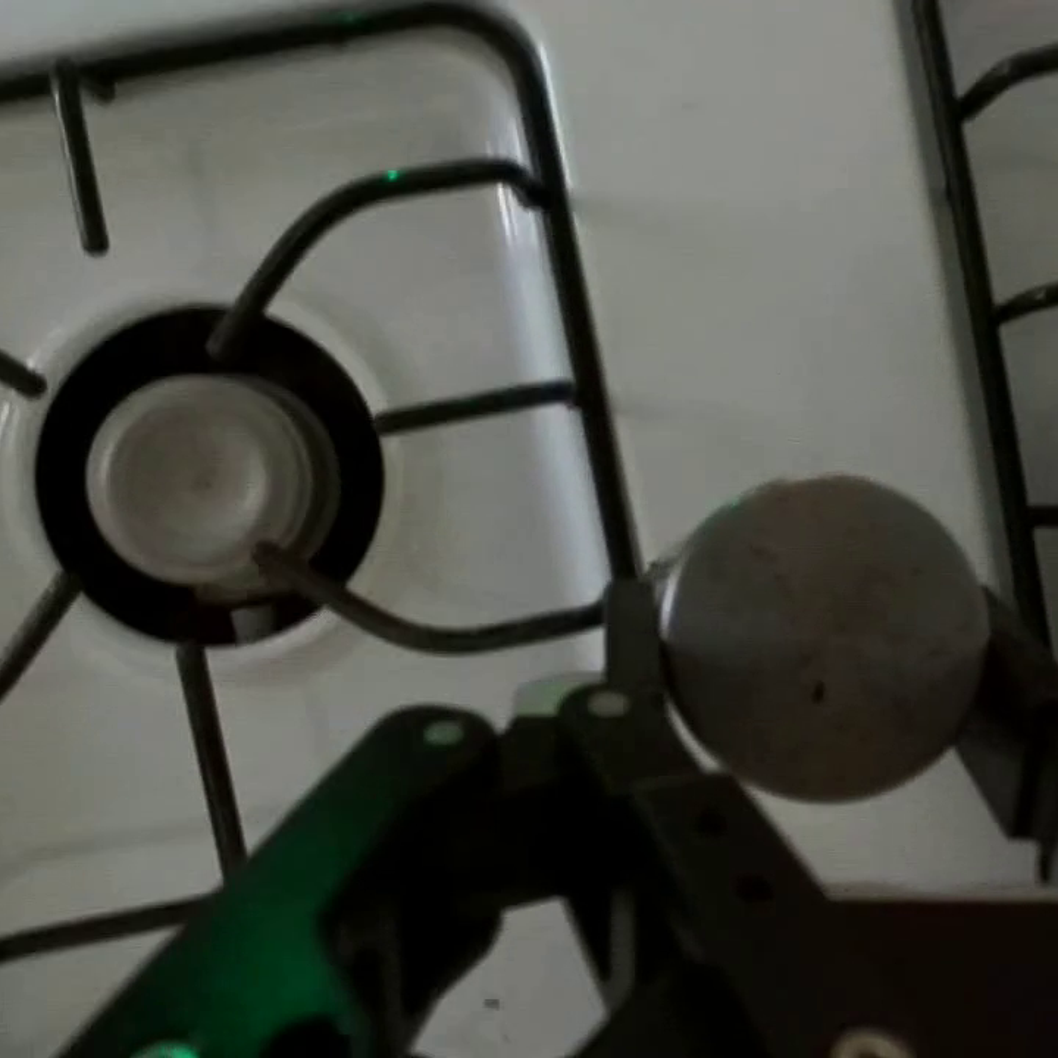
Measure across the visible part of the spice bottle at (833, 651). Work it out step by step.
Real size ≈ 4.3 cm
Edges: (741, 497), (910, 779)
Size in pixels = √((910 − 741)² + (779 − 497)²) = 329 px
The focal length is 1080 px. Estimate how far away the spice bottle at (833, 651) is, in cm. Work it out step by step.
Distance = focal length × real size / size in pixels = 1080 × 4.3 / 329 = 14.1 cm
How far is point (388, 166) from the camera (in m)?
0.308
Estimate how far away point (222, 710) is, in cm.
32.0
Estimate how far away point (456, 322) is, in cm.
31.6
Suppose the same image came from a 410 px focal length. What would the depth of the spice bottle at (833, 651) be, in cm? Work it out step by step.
Distance = focal length × real size / size in pixels = 410 × 4.3 / 329 = 5.4 cm
